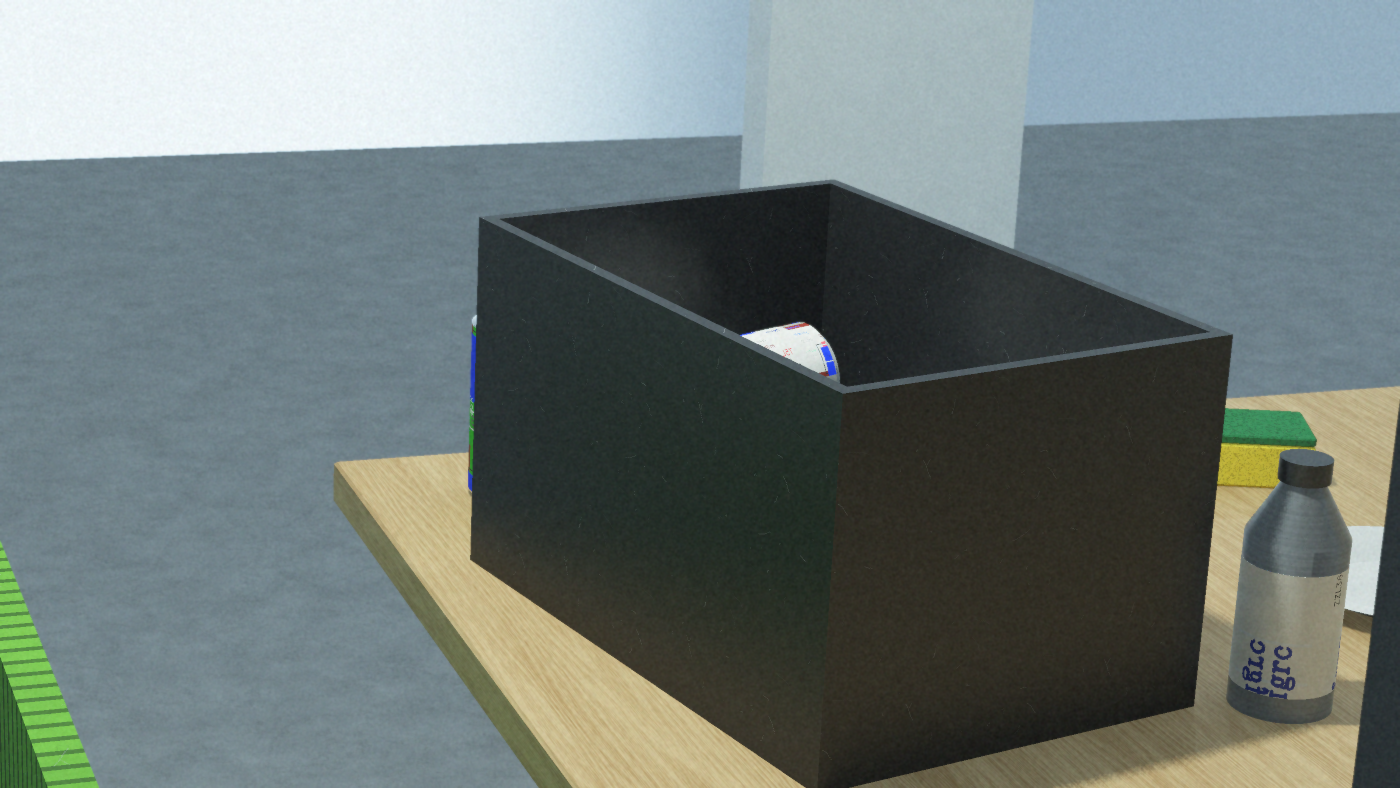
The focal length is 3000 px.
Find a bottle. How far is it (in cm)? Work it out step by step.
Pixel: (1291, 597)
Edge pixels: (1276, 722), (1308, 449)
Size in the image = sqrt((1308 - 1276)^2 + (722 - 449)^2) = 275 px
True size ≈ 15.5 cm
Distance from the camera = focal length * true size / size in the image = 3000 * 15.5 / 275 = 169.1 cm
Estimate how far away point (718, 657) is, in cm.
163.1
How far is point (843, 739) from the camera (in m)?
1.56
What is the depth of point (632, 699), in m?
1.67
